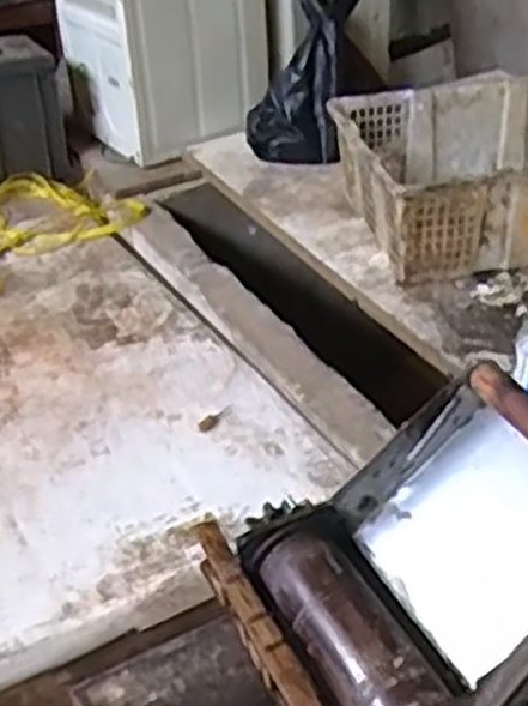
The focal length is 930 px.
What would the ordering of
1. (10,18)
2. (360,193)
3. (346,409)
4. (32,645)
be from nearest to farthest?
(32,645)
(346,409)
(360,193)
(10,18)

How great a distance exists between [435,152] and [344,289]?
0.353 meters

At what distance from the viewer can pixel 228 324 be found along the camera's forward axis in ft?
4.344

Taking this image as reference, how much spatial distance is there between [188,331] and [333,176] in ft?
1.403

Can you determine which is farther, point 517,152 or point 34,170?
point 34,170

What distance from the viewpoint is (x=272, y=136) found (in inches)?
64.31

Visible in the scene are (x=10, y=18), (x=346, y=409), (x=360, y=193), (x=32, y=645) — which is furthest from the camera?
(x=10, y=18)

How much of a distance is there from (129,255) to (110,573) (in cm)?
67.3

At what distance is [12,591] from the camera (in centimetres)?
93.6

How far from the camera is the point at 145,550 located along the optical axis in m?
0.971

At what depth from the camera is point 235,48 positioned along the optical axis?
171.1 cm

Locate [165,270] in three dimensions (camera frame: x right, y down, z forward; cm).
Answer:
(-15.6, -13.1, 146.9)

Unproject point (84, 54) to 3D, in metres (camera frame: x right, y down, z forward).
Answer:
(-0.366, -0.607, 1.861)

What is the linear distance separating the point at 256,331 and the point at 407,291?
220 millimetres

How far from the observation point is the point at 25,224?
1.614 meters

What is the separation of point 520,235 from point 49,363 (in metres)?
0.672

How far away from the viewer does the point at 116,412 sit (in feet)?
3.816

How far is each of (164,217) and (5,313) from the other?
36.9cm

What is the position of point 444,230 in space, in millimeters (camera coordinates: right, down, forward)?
(247, -168, 1276)

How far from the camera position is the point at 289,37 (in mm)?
1731

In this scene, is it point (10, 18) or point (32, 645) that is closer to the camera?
point (32, 645)

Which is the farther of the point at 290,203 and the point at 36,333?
the point at 290,203

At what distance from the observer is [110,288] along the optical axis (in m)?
1.424
